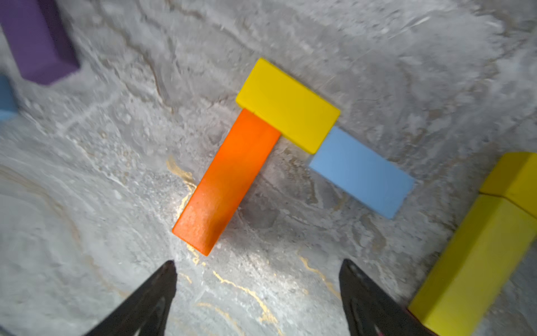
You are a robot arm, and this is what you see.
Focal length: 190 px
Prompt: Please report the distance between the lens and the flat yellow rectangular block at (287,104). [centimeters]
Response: Its depth is about 11.8 cm.

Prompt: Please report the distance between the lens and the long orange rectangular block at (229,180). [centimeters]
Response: Its depth is about 12.1 cm.

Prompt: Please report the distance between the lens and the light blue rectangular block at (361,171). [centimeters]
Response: Its depth is about 11.7 cm.

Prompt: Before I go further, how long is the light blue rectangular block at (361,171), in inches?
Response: around 2.4 in

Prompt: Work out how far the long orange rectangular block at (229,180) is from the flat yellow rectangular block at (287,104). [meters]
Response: Just about 0.058 m.

